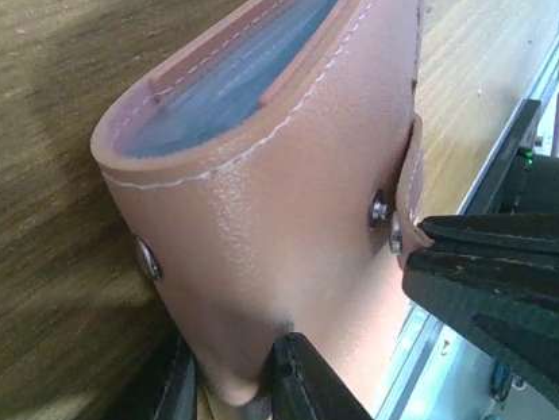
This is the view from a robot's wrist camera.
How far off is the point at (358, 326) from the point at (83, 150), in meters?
About 0.081m.
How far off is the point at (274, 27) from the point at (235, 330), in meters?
About 0.049m.
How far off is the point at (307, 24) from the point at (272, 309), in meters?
About 0.046m.
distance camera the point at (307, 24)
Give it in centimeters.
About 8.7cm.
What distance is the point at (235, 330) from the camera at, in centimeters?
About 7.8cm.
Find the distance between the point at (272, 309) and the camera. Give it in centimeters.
About 8.2cm.
